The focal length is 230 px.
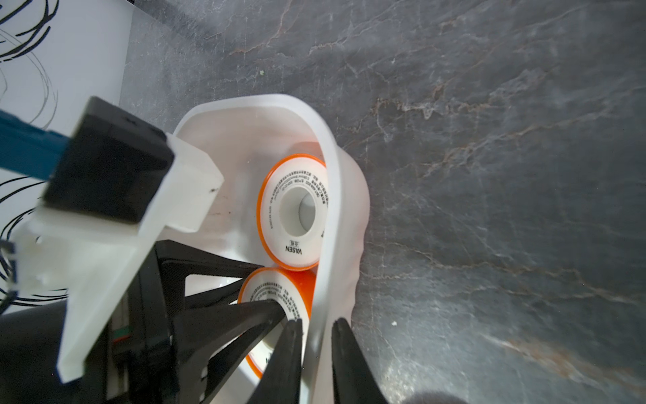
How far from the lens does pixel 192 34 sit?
1.010ft

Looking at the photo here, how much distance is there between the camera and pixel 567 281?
9.6 centimetres

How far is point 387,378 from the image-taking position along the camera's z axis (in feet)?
0.44

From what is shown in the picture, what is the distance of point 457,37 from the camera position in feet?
0.41

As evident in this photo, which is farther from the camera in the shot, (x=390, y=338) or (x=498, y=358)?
(x=390, y=338)

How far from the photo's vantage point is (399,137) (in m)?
0.14

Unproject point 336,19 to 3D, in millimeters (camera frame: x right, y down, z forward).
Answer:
(16, -130, 173)

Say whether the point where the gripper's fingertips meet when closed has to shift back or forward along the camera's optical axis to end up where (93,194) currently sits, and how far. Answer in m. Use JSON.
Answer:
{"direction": "back", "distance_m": 0.024}

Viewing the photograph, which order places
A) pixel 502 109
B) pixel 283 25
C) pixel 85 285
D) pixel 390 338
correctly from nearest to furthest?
pixel 85 285 < pixel 502 109 < pixel 390 338 < pixel 283 25

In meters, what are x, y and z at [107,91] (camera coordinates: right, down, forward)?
(-0.451, -0.221, 0.487)

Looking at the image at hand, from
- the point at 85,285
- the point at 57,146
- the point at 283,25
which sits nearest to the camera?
the point at 57,146

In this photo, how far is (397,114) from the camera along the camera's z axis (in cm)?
14.2

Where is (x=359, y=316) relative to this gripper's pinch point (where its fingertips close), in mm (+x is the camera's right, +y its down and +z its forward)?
(28, 20, 52)

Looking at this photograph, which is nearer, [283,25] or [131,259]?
[131,259]

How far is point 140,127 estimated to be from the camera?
3.05 inches

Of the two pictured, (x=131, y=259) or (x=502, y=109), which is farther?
(x=502, y=109)

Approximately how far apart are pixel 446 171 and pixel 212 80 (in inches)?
10.68

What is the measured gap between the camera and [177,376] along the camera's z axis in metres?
0.10

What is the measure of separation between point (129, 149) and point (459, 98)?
15.2 cm

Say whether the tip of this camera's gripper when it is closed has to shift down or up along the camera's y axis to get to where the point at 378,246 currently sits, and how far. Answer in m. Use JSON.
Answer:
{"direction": "up", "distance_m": 0.024}

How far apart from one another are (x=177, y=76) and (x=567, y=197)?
41.9 centimetres

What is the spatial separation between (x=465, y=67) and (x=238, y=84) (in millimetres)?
206

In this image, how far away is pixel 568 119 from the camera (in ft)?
0.33

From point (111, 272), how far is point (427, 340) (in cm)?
15.1

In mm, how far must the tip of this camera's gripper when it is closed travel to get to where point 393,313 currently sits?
63

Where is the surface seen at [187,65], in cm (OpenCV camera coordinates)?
(-17.5, -17.3, 31.0)
